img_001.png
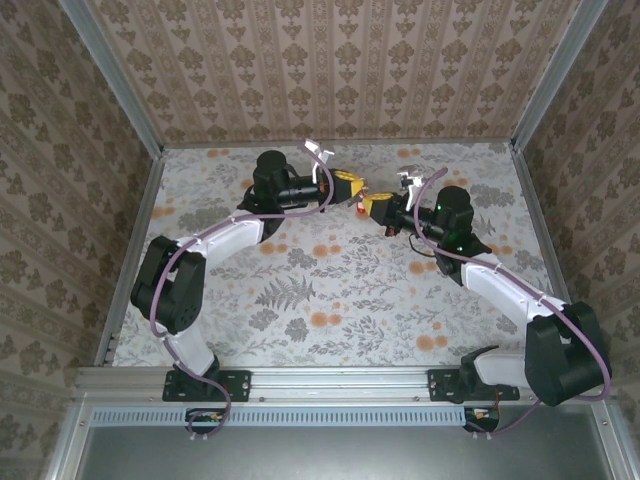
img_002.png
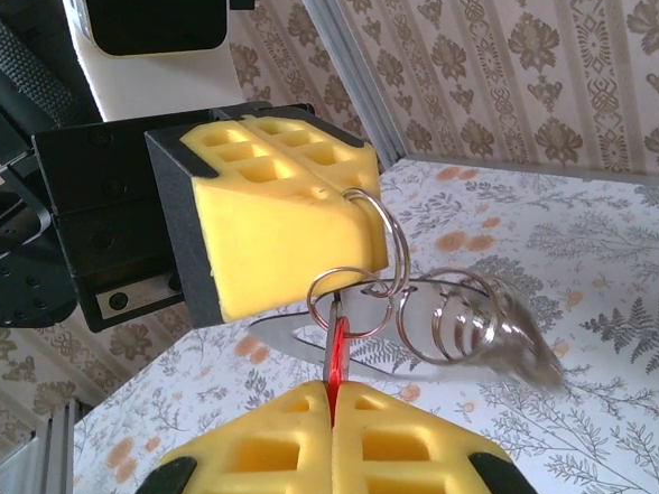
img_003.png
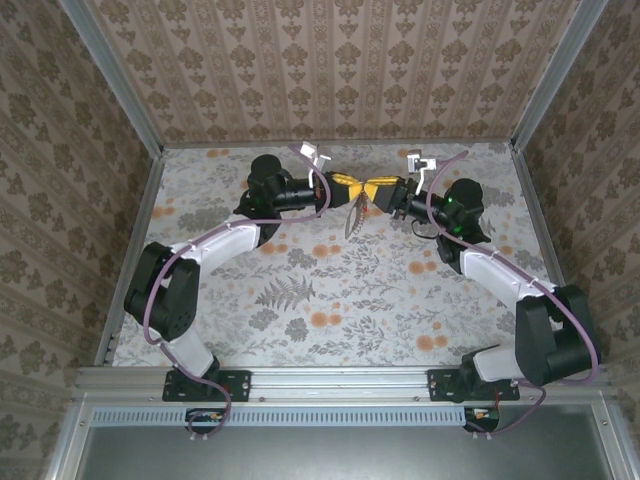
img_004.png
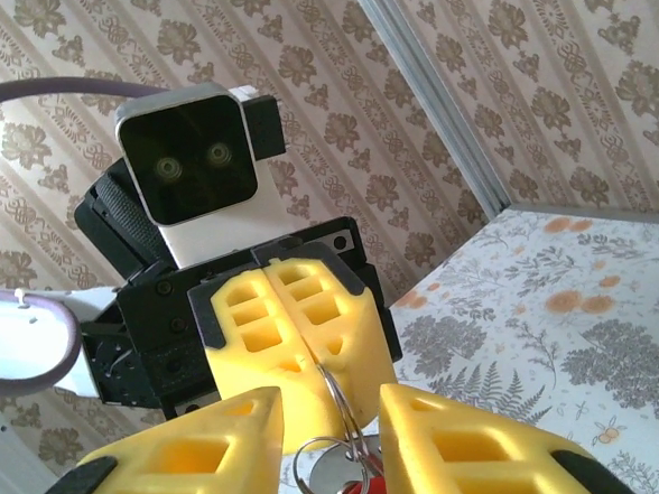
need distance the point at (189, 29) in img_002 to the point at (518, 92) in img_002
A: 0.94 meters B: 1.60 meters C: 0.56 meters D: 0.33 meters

C

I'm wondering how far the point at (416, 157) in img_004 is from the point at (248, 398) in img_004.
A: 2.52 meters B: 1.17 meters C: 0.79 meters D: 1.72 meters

C

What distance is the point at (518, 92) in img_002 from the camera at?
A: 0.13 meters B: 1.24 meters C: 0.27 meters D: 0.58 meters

D

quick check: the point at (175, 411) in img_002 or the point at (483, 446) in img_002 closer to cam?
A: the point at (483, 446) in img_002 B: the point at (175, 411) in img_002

A

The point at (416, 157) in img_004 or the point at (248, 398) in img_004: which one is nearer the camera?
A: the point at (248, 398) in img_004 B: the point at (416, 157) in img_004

A

